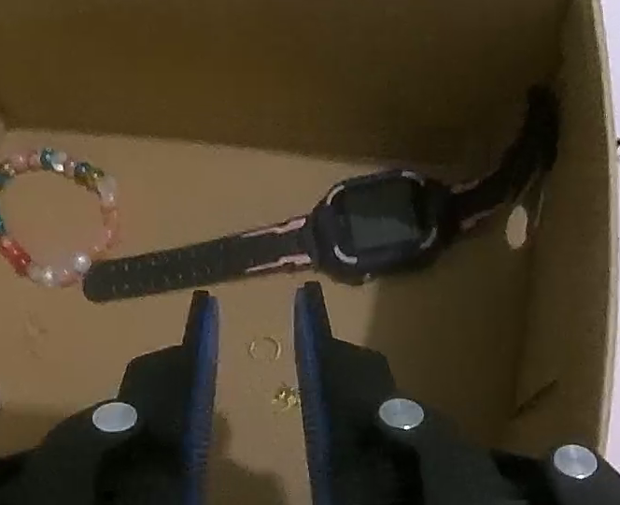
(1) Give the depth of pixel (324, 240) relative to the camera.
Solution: 23.1 cm
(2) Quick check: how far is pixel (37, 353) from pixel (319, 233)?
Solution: 14.2 cm
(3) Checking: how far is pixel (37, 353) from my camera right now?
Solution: 24.5 cm
